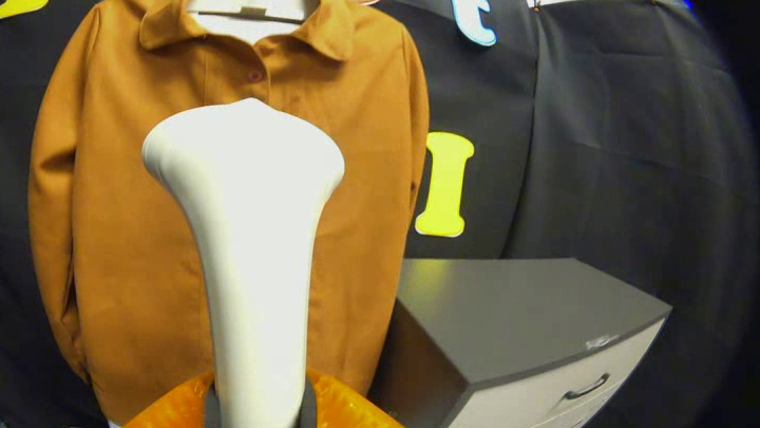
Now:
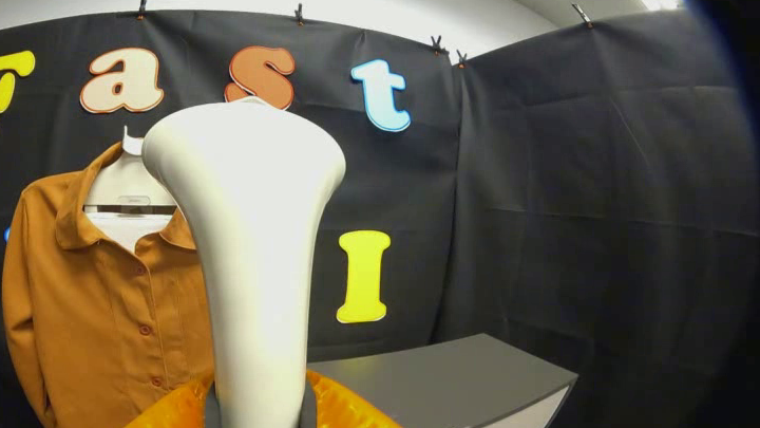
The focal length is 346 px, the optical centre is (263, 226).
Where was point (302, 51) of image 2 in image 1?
out of view
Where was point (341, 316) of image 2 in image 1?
[420, 225]
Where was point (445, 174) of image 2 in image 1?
[525, 99]
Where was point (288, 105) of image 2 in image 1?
out of view
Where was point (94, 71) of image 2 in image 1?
out of view
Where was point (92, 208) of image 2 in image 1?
[193, 12]
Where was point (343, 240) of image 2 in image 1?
[430, 140]
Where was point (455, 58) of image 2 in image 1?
[531, 1]
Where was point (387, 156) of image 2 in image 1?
[473, 67]
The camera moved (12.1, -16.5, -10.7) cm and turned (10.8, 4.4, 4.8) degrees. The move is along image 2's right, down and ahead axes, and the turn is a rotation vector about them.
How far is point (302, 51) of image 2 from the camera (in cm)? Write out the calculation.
Same point in image 1: out of view, so can't triangulate
Estimated depth ≈ 92.3 cm
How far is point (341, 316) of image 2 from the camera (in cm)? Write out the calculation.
Same point in image 1: (420, 225)
Lens distortion: too large to triangulate
Estimated depth ≈ 97.1 cm
